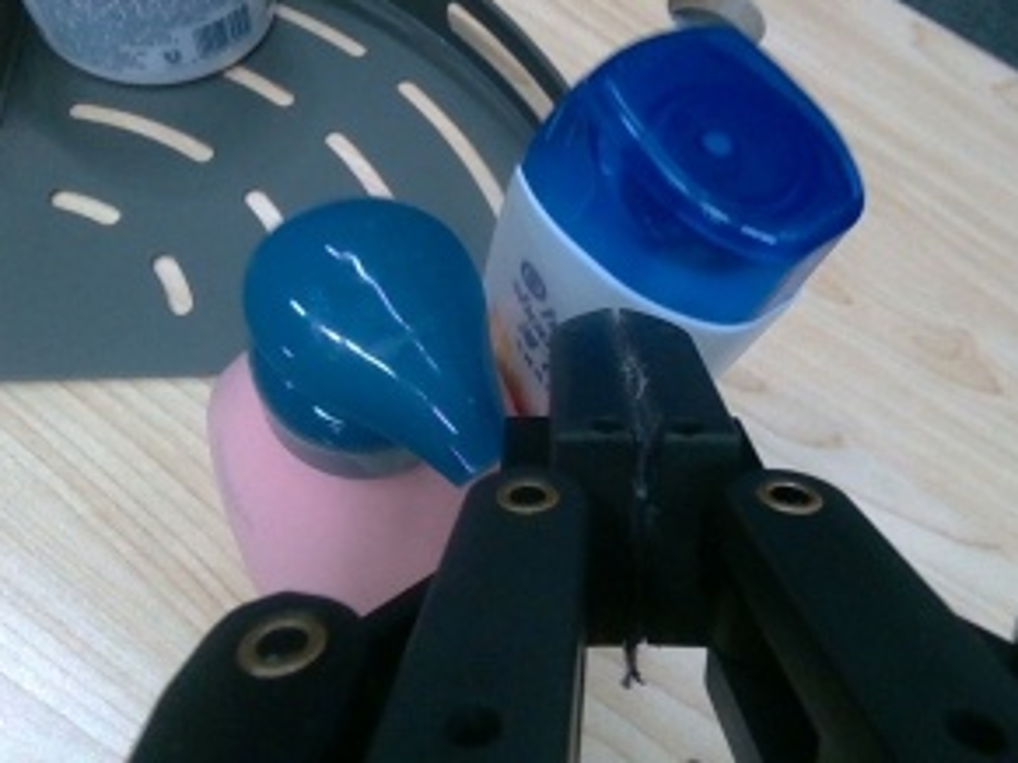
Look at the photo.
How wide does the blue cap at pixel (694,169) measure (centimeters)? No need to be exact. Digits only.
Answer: 4
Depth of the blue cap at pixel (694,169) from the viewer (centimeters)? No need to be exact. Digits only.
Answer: 10
